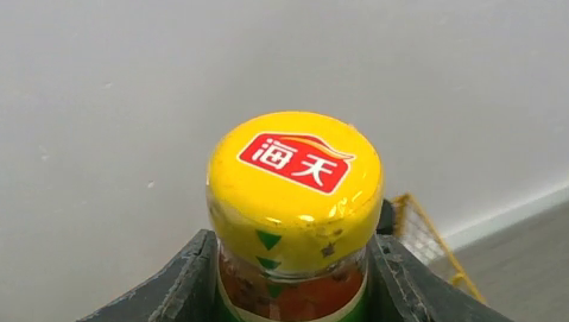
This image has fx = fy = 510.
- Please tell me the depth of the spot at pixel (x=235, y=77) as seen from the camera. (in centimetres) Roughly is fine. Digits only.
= 43
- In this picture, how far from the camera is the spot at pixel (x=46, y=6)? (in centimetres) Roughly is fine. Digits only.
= 34
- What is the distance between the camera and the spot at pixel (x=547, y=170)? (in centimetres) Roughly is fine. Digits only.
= 71
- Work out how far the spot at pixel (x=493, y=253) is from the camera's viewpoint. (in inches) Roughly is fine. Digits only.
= 26
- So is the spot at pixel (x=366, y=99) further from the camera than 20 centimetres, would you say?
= Yes.
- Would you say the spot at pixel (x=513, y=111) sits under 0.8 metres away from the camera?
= Yes.
